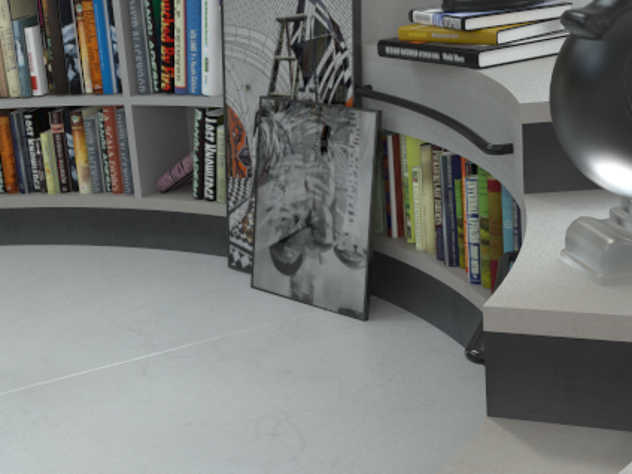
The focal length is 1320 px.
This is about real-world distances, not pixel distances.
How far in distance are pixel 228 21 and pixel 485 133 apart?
1.21 meters

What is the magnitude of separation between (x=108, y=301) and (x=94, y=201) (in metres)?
0.67

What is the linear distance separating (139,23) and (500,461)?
265 cm

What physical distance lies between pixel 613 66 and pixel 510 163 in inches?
31.7

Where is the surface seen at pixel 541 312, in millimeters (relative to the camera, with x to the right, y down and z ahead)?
(317, 107, 1914)

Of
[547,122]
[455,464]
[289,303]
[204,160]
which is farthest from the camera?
[204,160]

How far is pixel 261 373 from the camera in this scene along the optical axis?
3183mm

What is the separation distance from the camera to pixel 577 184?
100 inches

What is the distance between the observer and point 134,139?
426cm

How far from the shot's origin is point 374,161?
11.2 feet

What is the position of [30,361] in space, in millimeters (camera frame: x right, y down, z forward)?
(-741, 323, 3376)

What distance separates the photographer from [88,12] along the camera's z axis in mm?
4236

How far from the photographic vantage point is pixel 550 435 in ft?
6.28

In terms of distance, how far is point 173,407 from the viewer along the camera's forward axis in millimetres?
3010

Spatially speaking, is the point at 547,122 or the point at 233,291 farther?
the point at 233,291

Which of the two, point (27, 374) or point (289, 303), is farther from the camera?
point (289, 303)

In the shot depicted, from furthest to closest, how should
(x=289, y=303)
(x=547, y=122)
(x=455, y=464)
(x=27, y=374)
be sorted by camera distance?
(x=289, y=303) > (x=27, y=374) > (x=547, y=122) > (x=455, y=464)

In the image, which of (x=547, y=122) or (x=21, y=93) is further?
(x=21, y=93)

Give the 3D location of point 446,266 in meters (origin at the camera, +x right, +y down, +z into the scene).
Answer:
(0.32, 0.07, 3.33)

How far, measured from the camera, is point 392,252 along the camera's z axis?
3.57m

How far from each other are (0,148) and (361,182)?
1583 mm

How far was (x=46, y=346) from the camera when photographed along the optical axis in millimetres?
3479

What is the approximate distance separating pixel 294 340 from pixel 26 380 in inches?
27.2
